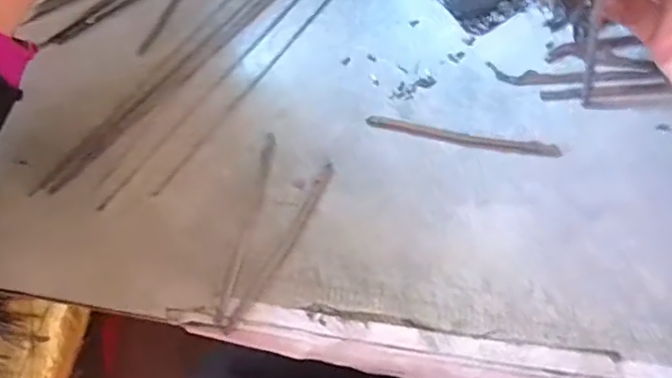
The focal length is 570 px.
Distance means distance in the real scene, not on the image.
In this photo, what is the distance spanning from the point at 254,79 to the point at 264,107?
18mm

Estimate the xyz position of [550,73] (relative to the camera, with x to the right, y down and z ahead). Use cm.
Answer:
(11.5, -6.3, 32.1)

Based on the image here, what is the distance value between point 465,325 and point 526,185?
0.259ft

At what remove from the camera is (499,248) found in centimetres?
29.9

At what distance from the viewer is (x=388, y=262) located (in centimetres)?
29.1

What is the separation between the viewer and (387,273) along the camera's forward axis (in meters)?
0.290

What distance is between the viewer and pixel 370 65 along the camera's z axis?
31.3 cm

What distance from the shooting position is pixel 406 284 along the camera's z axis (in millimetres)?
290

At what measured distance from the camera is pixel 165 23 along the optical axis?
309mm

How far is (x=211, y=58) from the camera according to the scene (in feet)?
1.006

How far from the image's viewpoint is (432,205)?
299mm

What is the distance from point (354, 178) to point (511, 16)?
0.129m

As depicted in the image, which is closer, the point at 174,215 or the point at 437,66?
the point at 174,215

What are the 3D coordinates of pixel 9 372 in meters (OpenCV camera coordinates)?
(-0.267, 0.151, 0.455)

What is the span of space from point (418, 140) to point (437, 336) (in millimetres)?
98

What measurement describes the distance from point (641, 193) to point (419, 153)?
0.115 metres

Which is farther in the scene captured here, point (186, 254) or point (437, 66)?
point (437, 66)

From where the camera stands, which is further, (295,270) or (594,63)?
(594,63)

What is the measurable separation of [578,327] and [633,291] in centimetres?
3.4

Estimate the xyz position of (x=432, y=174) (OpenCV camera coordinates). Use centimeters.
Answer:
(4.9, -0.8, 30.4)

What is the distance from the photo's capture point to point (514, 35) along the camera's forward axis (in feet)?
1.059
